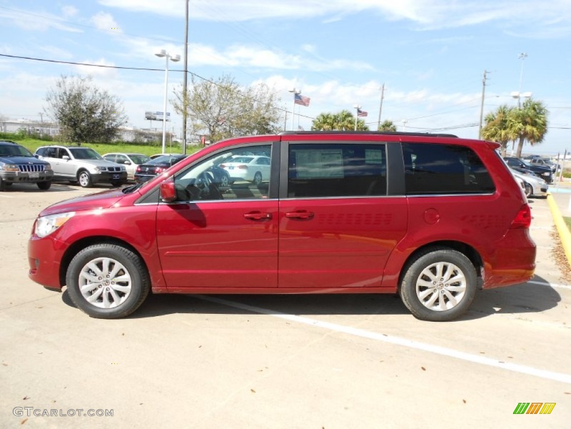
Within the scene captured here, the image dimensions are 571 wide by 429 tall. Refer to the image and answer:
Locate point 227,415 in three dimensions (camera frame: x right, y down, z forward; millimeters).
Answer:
(-372, 1295, 3000)

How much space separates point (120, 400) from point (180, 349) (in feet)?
2.67

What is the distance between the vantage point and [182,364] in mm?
3666

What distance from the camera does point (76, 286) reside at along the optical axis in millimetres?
4488

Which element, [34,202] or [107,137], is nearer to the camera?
[34,202]

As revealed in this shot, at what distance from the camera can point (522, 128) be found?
127ft

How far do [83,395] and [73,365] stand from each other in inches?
19.4

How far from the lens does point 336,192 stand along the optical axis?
14.6 ft

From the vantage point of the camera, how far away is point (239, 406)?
3107mm

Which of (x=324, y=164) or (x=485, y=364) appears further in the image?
(x=324, y=164)

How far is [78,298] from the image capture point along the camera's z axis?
4512 millimetres

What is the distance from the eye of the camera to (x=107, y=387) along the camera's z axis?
3307mm

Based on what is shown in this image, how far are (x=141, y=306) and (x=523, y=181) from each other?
18591 mm

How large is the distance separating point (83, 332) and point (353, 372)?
245 cm

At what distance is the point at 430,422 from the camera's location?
296 centimetres

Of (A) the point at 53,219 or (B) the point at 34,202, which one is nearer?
(A) the point at 53,219

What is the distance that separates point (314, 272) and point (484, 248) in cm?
168

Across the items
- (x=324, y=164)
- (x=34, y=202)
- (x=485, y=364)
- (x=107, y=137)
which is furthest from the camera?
(x=107, y=137)

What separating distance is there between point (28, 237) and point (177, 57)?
21.5 meters

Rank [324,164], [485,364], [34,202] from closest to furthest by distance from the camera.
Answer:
[485,364]
[324,164]
[34,202]

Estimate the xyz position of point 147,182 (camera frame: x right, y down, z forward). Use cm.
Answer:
(-136, -32, 461)

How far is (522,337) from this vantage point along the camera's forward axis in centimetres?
437

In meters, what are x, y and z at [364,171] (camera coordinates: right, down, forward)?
(0.76, -0.42, 4.51)
